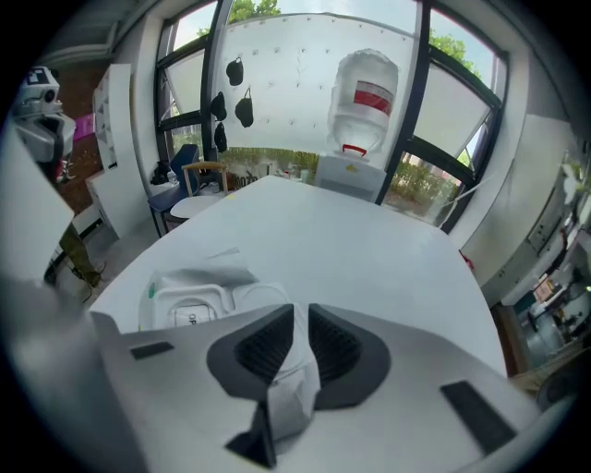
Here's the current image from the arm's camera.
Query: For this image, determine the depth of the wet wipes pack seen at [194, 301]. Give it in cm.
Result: 10.8 centimeters
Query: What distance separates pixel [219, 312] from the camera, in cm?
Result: 10.7 centimeters
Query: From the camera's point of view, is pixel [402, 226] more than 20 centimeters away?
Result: yes
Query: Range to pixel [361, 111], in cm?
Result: 41.9 centimeters
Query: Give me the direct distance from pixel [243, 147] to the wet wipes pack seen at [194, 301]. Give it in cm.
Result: 145.2 centimeters
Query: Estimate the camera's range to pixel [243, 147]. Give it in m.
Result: 1.155 meters
